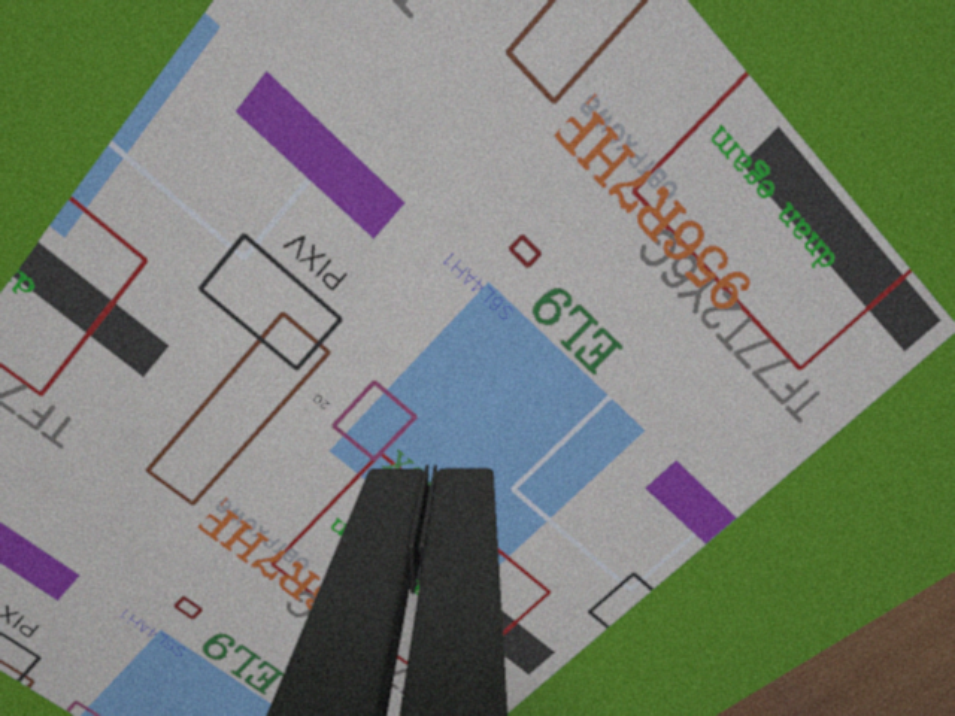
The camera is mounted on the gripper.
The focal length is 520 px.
The horizontal offset in the image from the tool tip to the sheet of paper @ (417, 315) is 8 mm to the left.
Counting only the direction the gripper points, the sheet of paper @ (417, 315) is ahead of the jaw tips by 51 mm.
For the arm to point straight at the sheet of paper @ (417, 315), its up/down shift in the gripper's own frame is 25 mm up.
